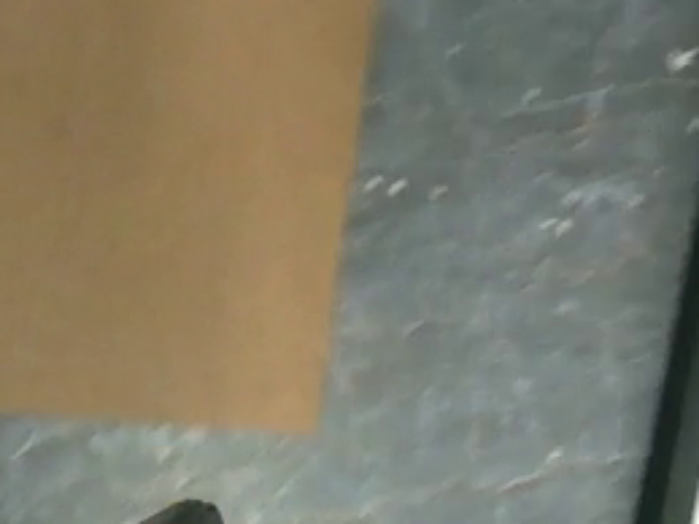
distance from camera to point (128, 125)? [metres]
0.317
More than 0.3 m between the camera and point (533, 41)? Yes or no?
yes
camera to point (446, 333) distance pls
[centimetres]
35.8
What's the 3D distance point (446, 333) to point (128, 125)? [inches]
4.3
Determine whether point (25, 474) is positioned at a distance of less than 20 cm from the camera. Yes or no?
no
